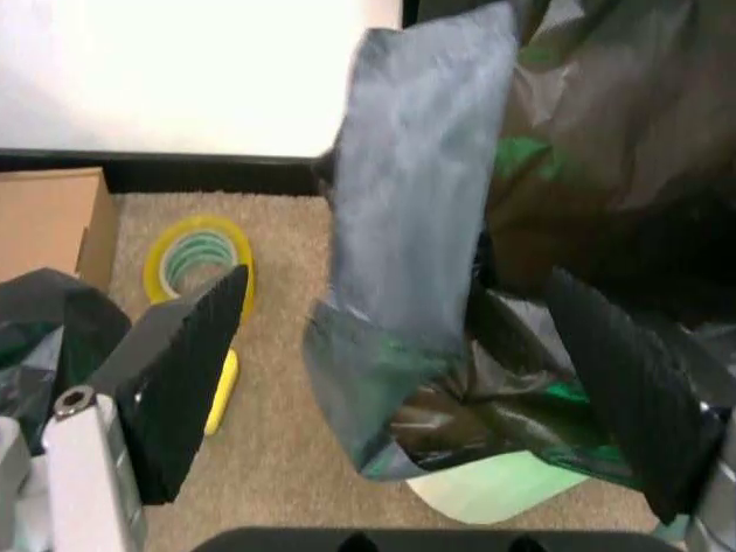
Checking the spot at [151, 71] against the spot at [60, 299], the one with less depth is the spot at [60, 299].
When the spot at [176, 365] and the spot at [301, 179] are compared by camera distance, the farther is the spot at [301, 179].
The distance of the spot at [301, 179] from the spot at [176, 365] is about 491 mm.
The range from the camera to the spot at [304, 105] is 495 mm.
